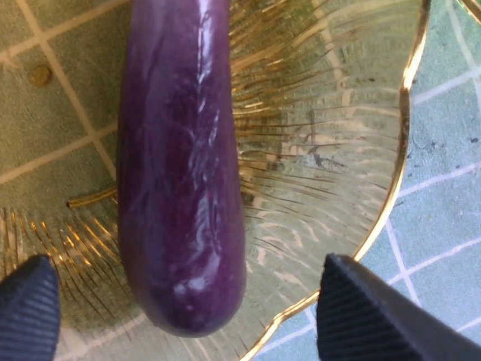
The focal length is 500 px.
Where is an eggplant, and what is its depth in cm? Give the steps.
Location: (179, 197)
Edge pixels: (117, 151), (236, 148)
Size in the image = sqrt((236 - 117)**2 + (151 - 148)**2) = 119 px
Physical size ~ 3.8 cm
Depth = focal length * physical size / size in the image = 500 * 3.8 / 119 = 16.0 cm
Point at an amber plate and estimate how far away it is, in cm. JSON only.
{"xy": [331, 17], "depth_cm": 17.2}
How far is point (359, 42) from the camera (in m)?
0.17
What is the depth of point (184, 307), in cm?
15.5
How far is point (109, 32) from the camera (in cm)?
17.0
